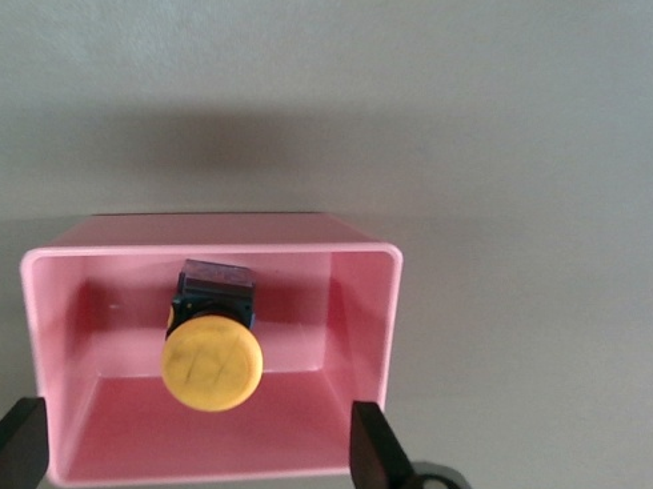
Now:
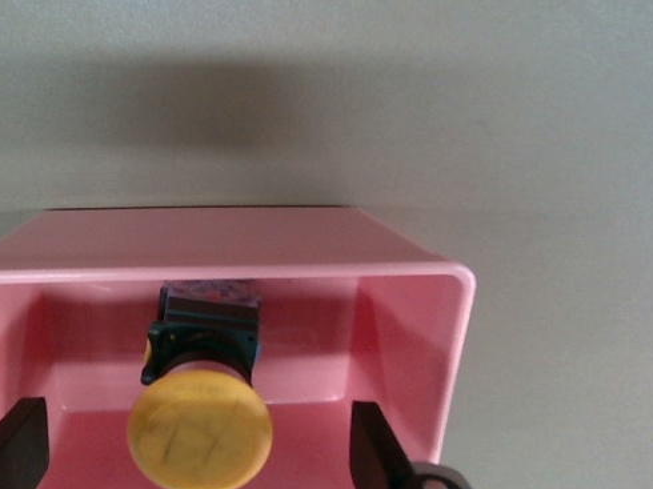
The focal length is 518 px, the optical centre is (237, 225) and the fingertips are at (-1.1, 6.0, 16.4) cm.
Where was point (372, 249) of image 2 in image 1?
[330, 236]
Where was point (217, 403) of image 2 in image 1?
[224, 337]
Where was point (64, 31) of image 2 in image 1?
[111, 83]
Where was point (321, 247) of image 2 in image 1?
[295, 236]
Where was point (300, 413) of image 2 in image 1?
[287, 380]
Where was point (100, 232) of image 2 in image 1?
[138, 227]
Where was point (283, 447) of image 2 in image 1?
[273, 402]
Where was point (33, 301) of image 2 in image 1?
[82, 285]
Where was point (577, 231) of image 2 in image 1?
[498, 233]
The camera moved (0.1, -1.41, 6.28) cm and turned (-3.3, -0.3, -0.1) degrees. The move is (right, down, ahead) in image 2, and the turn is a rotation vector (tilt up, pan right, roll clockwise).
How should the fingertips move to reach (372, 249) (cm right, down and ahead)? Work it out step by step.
Same point in image 1: (330, 236)
Lens distortion: small
Corrected for the turn = (330, 236) rotated by (3.3, 0.3, 0.1) degrees = (333, 206)
Shift in y = 206 - 249 = -43 px
Pixels from centre = 206 - 225 = -19 px
Depth = (focal length * move down - pixels from centre * move ahead) / shift = (518 * (-1.41) - (-19) * 6.28) / (-43) = (-730.38 - (-119.32)) / (-43) = -611.06 / (-43) = 14.2 cm
Right of the camera = (x - centre x) * depth / focal length = (372 - 237) * 14.2 / 518 = 3.7 cm
Down from the camera = (y - centre y) * depth / focal length = (249 - 225) * 14.2 / 518 = 0.7 cm
Offset = (right, down, depth) - fingertips = (3.7, 0.7, 14.2) - (-1.1, 6.0, 16.4) = (4.8, -5.3, -2.2) cm
If I closed now, would that point be between the fingertips? no
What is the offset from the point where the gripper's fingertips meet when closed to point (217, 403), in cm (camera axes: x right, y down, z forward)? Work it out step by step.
Same point in image 1: (224, 337)
Lens distortion: small
Corrected for the turn = (224, 337) rotated by (3.3, 0.3, 0.1) degrees = (227, 306)
Shift in y = 306 - 403 = -97 px
Pixels from centre = 306 - 225 = 81 px
Depth = (focal length * move down - pixels from centre * move ahead) / shift = (518 * (-1.41) - 81 * 6.28) / (-97) = (-730.38 - 508.68) / (-97) = -1239.06 / (-97) = 12.8 cm
Right of the camera = (x - centre x) * depth / focal length = (217 - 237) * 12.8 / 518 = -0.5 cm
Down from the camera = (y - centre y) * depth / focal length = (403 - 225) * 12.8 / 518 = 4.4 cm
Offset = (right, down, depth) - fingertips = (-0.5, 4.4, 12.8) - (-1.1, 6.0, 16.4) = (0.6, -1.6, -3.6) cm
If I closed now, would that point be between the fingertips? no
